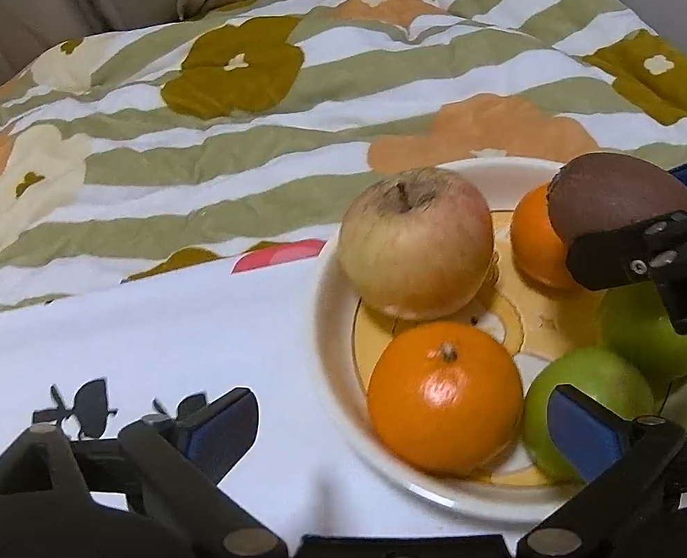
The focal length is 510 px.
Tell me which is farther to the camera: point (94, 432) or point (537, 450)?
point (94, 432)

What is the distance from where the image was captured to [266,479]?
221mm

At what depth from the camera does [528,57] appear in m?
0.674

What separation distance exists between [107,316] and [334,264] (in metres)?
0.157

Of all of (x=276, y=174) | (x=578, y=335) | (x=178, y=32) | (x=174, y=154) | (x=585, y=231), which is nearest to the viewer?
(x=585, y=231)

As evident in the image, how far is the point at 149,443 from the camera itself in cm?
9.4

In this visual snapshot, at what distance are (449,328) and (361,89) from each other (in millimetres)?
588

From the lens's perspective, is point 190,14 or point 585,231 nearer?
point 585,231

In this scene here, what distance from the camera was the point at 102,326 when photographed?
0.972 feet

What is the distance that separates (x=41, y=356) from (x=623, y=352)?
32.6 centimetres

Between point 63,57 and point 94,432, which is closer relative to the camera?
point 94,432

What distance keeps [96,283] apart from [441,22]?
71.6cm

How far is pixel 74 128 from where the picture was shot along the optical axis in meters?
0.788

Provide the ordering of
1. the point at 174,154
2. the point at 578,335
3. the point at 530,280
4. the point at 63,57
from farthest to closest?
1. the point at 63,57
2. the point at 174,154
3. the point at 530,280
4. the point at 578,335

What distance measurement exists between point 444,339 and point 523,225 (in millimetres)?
89

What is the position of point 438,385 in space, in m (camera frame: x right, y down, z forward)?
(0.033, 0.038, 0.179)

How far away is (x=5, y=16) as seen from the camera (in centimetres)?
97.1

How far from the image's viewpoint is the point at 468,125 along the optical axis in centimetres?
64.1

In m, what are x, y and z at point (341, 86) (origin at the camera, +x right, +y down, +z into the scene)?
(-0.008, -0.278, 0.711)

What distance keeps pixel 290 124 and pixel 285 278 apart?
47.0 cm

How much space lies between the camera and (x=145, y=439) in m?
0.095

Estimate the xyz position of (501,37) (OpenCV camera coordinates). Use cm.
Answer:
(23.6, -37.4, 70.4)

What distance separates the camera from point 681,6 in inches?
33.99
